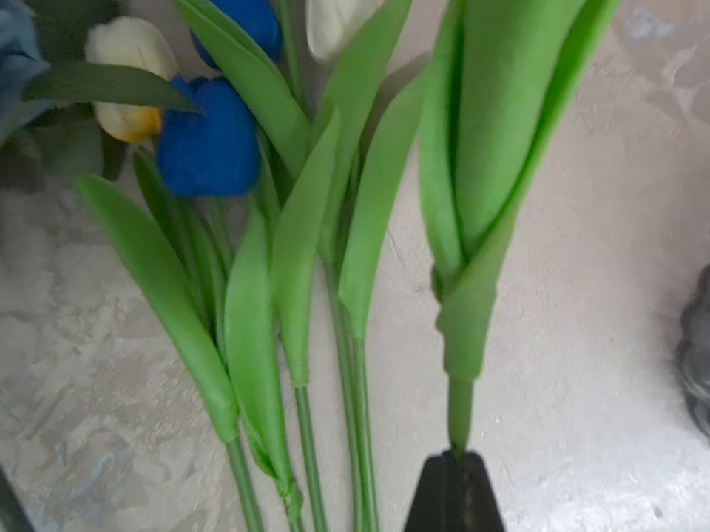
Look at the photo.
Prompt: Which is closer to where the photo was taken from, point (399, 528) or point (683, 349)?
Response: Point (683, 349).

Prompt: Which is closer to where the photo was taken from, point (476, 505) or point (168, 89)?
Response: Point (476, 505).

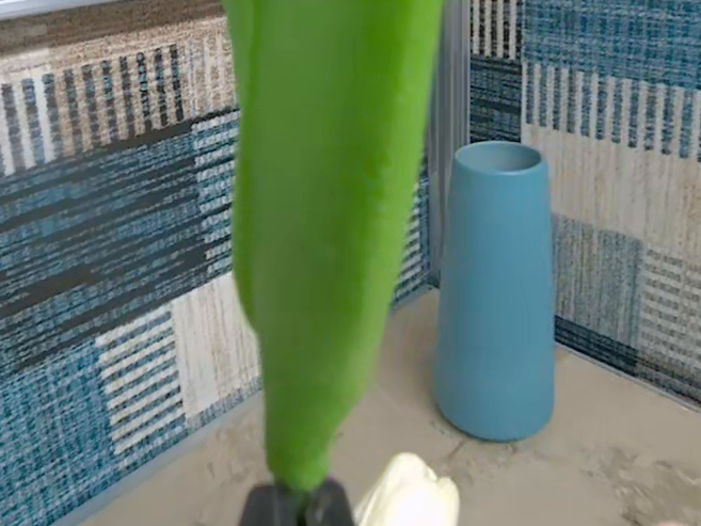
Prompt: Which is closer to where the photo was taken from, point (657, 410) or point (292, 424)?
Response: Point (292, 424).

Prompt: Which is closer to where the photo was taken from, point (277, 508) or point (157, 331)?
Response: Point (277, 508).

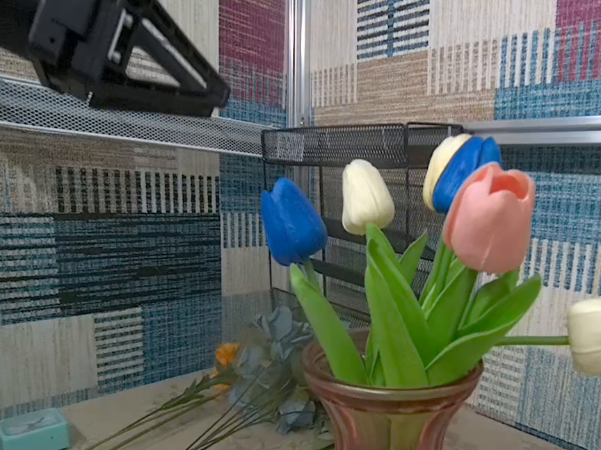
Prompt: Which is closer to where the photo was taken from, point (42, 228) or point (335, 48)?
Response: Point (42, 228).

Prompt: Which is closer to where the photo was taken from, point (129, 405) or point (225, 141)?
Response: Point (129, 405).

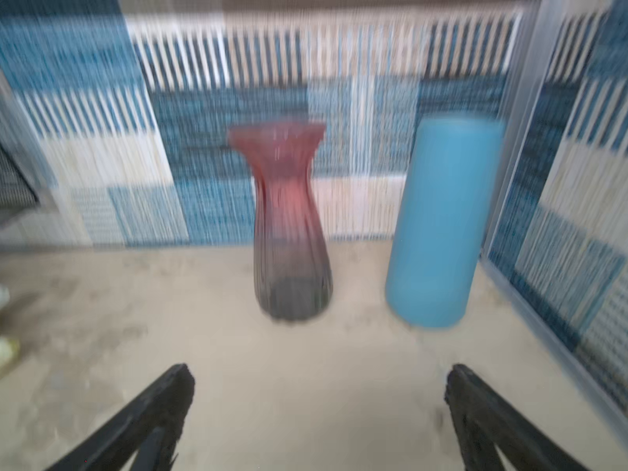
Prompt: Which is closer to where the photo was taken from, point (336, 406) or point (91, 247)?
Response: Point (336, 406).

Prompt: Which is closer to where the photo was taken from, point (547, 52) or point (595, 253)?
Response: Point (595, 253).

